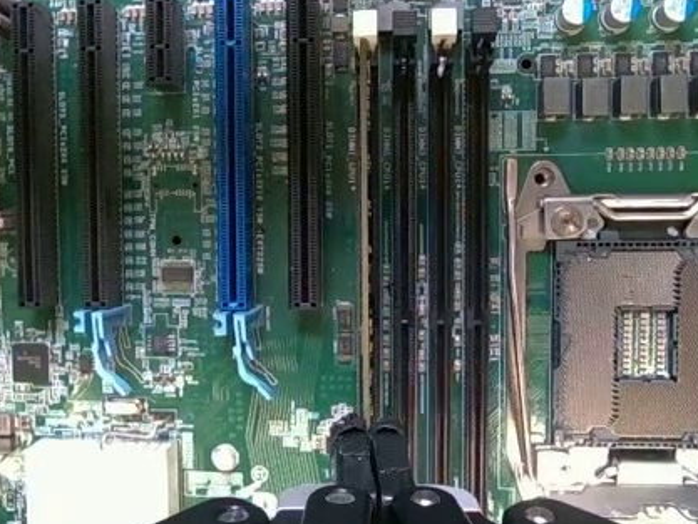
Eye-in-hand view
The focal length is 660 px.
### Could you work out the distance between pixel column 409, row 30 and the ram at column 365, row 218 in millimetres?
52

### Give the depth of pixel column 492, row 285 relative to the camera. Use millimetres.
189

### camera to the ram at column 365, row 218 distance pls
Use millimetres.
190

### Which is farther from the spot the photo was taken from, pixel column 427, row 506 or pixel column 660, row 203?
pixel column 660, row 203

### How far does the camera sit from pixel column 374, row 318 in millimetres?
191

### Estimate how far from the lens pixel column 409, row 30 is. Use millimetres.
171

